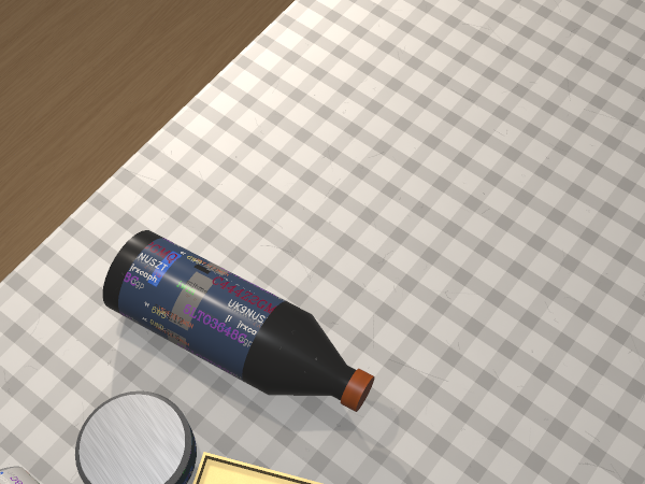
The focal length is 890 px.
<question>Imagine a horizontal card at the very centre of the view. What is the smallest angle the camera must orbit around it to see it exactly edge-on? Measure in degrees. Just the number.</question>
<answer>61</answer>
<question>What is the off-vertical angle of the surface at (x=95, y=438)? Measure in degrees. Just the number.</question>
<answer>90</answer>
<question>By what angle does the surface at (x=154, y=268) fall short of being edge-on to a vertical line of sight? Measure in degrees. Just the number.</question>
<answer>88</answer>
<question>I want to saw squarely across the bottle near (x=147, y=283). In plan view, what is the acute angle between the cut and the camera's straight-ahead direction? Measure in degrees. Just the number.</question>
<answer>30</answer>
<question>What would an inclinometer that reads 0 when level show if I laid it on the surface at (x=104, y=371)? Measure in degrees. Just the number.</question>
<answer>0</answer>
